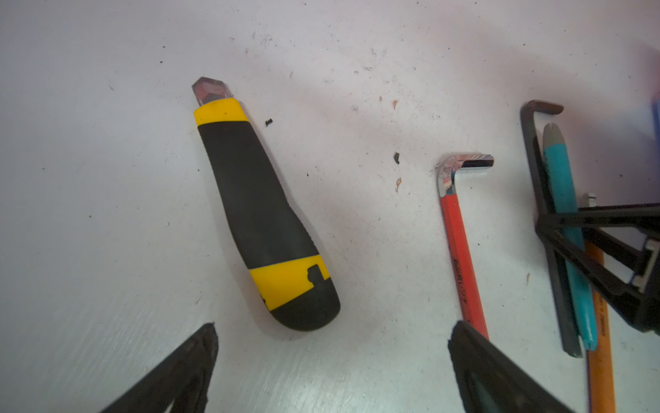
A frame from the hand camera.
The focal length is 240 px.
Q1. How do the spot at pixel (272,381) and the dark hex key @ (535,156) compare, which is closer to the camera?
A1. the spot at pixel (272,381)

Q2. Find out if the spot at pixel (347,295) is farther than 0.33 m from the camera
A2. no

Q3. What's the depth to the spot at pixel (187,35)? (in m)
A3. roughly 0.166 m

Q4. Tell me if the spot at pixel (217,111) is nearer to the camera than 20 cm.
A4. yes

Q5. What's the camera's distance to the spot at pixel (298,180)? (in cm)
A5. roughly 16.0 cm

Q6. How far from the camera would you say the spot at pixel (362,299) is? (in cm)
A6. roughly 15.2 cm

